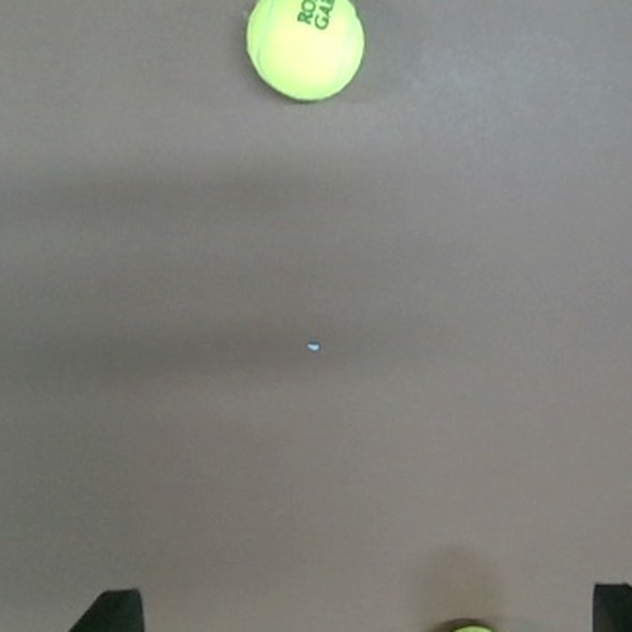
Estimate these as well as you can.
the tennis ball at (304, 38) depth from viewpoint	0.428 m.
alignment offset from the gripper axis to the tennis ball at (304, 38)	0.052 m to the left; 0.187 m up.
